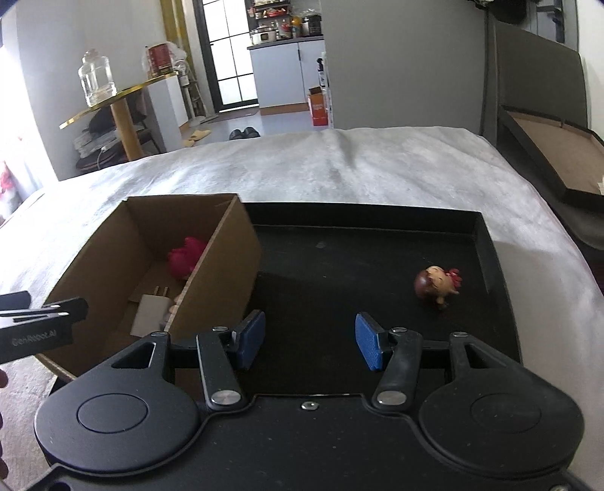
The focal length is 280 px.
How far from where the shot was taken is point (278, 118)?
2.391 meters

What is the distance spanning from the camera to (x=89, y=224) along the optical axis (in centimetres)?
46.0

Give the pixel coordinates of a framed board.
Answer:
(558, 162)

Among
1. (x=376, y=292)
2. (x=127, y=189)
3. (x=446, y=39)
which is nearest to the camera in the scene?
(x=376, y=292)

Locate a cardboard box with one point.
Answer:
(222,272)

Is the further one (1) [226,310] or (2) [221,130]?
(2) [221,130]

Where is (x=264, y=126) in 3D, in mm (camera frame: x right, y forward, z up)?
(-398, 2278, 1048)

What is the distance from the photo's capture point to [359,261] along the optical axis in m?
0.288

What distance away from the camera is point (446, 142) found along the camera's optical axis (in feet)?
1.655

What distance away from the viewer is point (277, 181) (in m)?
0.475

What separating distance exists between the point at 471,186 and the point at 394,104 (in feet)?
3.954

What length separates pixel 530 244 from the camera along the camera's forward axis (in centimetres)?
26.9

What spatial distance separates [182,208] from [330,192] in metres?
0.235

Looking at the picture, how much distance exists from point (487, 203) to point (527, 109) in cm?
47.9

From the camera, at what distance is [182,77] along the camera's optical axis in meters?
2.459

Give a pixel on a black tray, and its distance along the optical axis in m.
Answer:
(486, 241), 0.251 m

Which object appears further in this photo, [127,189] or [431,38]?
[431,38]

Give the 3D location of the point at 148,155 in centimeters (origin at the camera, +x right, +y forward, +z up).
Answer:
(-101.4, 148.6, 57.5)

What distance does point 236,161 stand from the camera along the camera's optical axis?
1.884ft

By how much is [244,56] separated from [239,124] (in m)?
0.953
